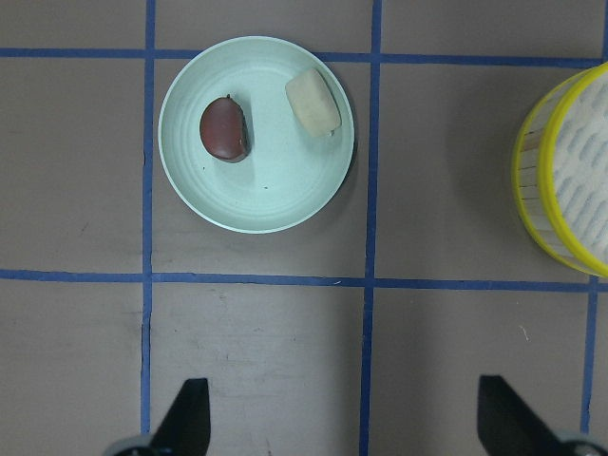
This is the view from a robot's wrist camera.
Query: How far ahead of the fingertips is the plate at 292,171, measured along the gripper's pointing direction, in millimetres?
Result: That'd be 321 millimetres.
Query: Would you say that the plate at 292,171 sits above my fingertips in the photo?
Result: Yes.
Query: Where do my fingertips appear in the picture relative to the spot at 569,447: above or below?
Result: The fingertips appear above the spot at 569,447 in the picture.
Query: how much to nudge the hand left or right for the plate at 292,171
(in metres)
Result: About 0.028 metres to the left, I think.
